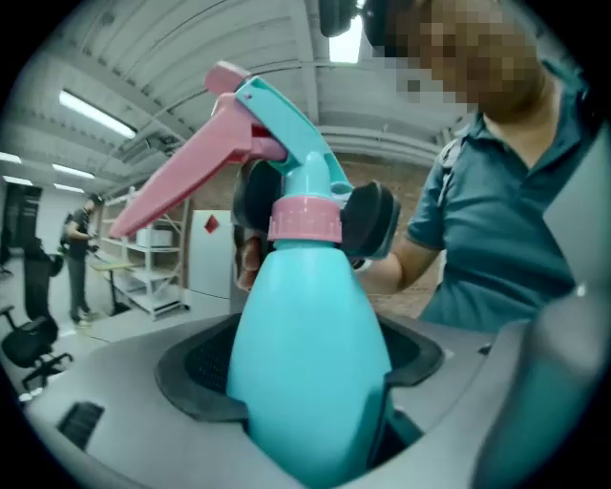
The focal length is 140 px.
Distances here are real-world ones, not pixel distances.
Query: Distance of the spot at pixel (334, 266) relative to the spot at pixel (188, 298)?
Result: 2838 millimetres
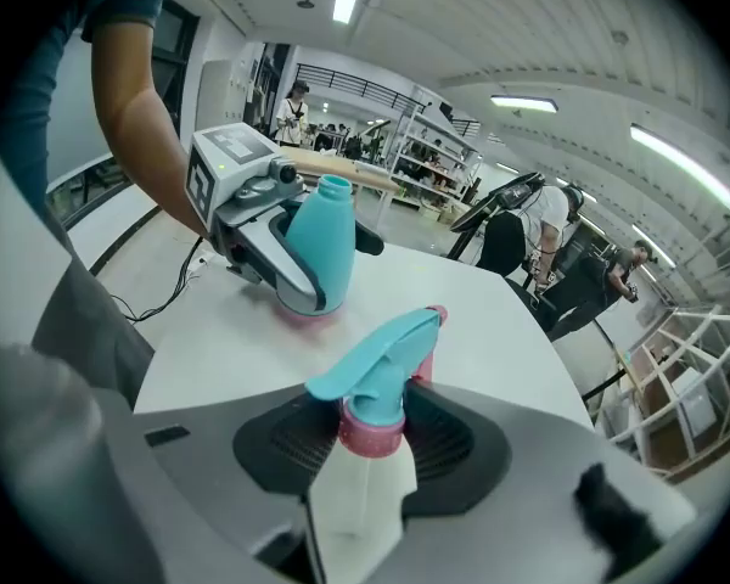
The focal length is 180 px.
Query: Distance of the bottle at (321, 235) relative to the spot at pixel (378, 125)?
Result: 1976 millimetres
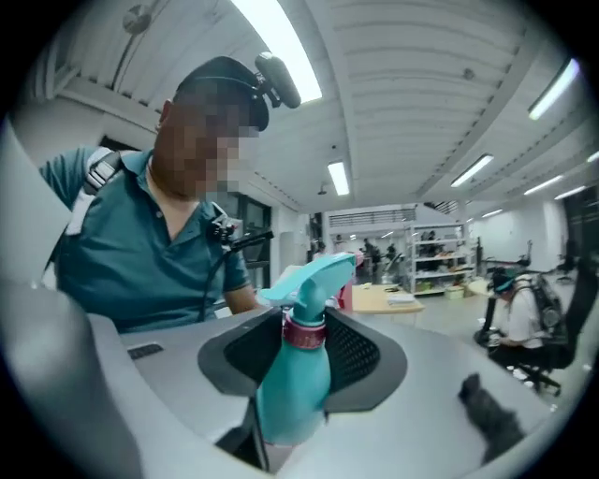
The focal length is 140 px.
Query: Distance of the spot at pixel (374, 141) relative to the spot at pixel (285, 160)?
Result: 1459 millimetres
